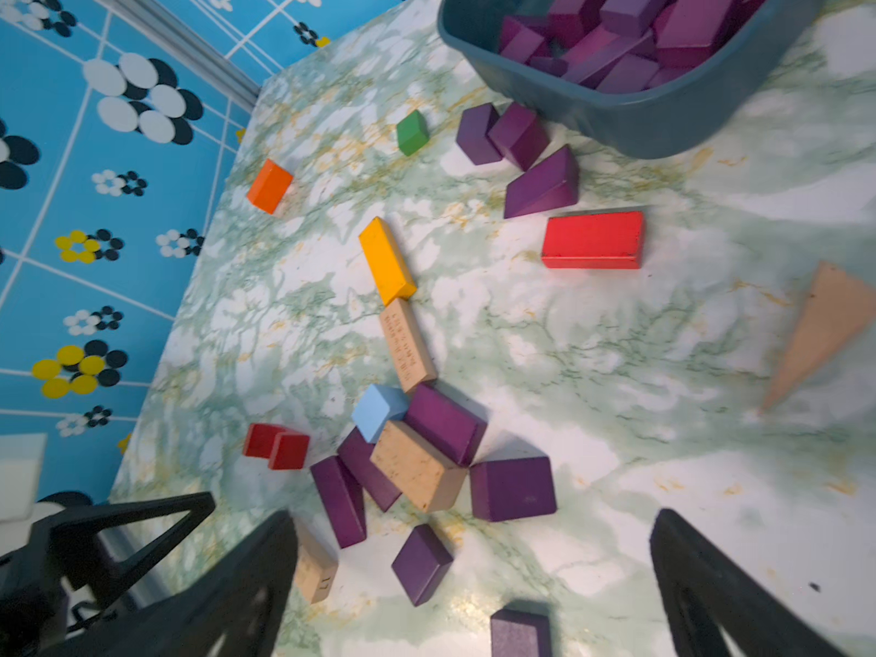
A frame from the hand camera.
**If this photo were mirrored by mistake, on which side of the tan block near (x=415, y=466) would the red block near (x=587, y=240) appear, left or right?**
left

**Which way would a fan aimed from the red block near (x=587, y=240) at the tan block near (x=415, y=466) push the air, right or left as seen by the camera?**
left

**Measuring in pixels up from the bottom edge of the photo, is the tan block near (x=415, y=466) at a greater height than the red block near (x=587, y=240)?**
no

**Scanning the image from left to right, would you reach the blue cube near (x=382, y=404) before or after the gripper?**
before

